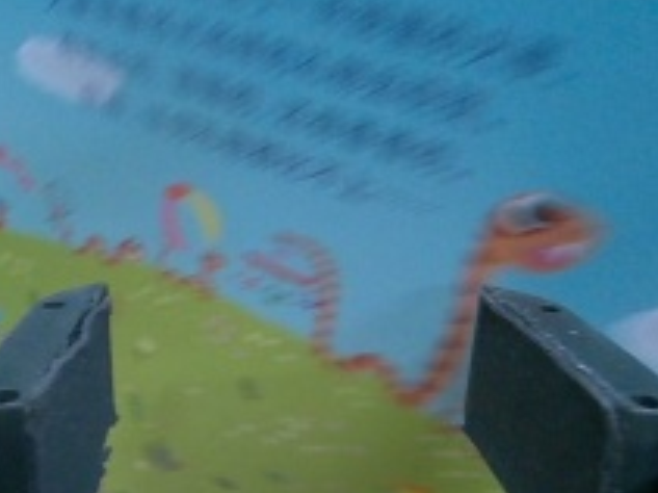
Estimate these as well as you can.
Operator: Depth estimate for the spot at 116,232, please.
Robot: 14.3 centimetres.
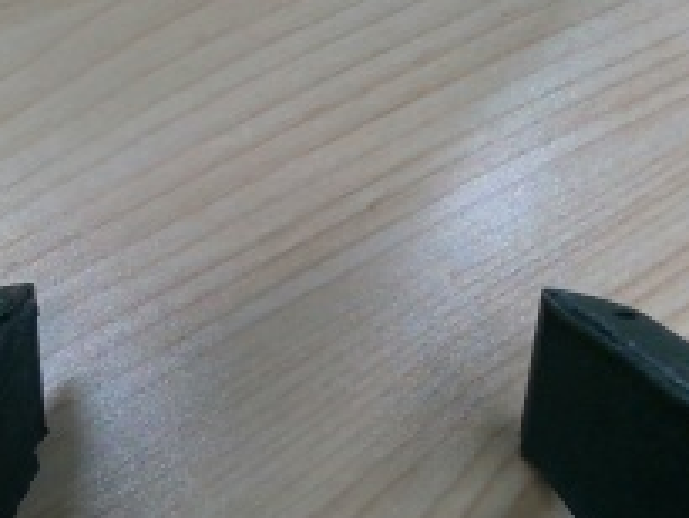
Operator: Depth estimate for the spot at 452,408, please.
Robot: 10.9 centimetres.
